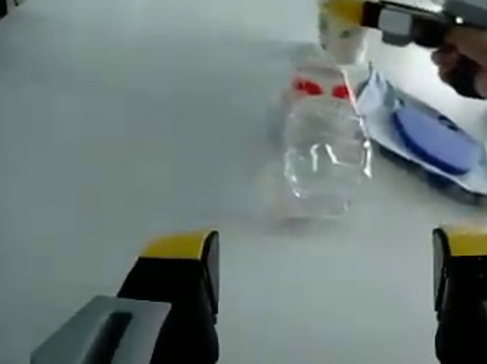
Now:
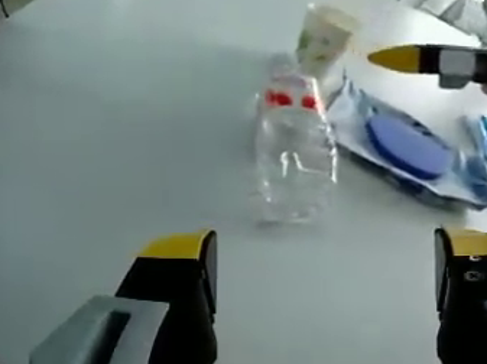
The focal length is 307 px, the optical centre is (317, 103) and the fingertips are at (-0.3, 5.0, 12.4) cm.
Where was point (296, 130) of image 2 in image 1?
[327, 122]
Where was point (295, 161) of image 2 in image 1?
[328, 153]
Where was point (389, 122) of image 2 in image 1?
[415, 114]
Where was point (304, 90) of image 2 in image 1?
[334, 80]
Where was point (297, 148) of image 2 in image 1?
[328, 140]
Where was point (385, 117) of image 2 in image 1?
[411, 110]
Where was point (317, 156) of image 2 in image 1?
[349, 149]
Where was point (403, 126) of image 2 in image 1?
[429, 119]
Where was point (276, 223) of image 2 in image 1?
[304, 219]
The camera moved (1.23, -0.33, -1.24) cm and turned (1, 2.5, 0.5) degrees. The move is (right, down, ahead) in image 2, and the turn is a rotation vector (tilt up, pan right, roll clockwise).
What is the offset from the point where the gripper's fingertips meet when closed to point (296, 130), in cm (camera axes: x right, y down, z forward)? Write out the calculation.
Match in image 1: (327, 122)
Lens distortion: small
Without the rotation = (327, 122) rotated by (-1, -2.5, -0.5) degrees = (314, 127)
Disparity in x = 314 - 296 = 18 px
Pixels from centre = 314 - 317 = -3 px
Depth = (focal length × move right - pixels from centre × move ahead) / disparity = (307 × 1.23 - (-3) × (-1.24)) / 18 = (377.61 - 3.72) / 18 = 373.89 / 18 = 20.8 cm
Right of the camera = (x - centre x) × depth / focal length = (296 - 317) × 20.8 / 307 = -1.4 cm
Down from the camera = (y - centre y) × depth / focal length = (130 - 103) × 20.8 / 307 = 1.8 cm
From the fingertips = (right, down, depth) - fingertips = (-1.4, 1.8, 20.8) - (-0.3, 5.0, 12.4) = (-1.1, -3.2, 8.4) cm
Between the fingers? no
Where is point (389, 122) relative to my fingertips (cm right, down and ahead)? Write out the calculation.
Match in image 1: (415, 114)
Lens distortion: too large to triangulate
Estimated depth ≈ 34.9 cm
Right of the camera ≈ 8.4 cm
Down from the camera ≈ 2.1 cm
From the fingertips = (right, down, depth) - fingertips = (8.4, 2.1, 34.9) - (-0.3, 5.0, 12.4) = (8.7, -2.9, 22.5) cm
Between the fingers? no
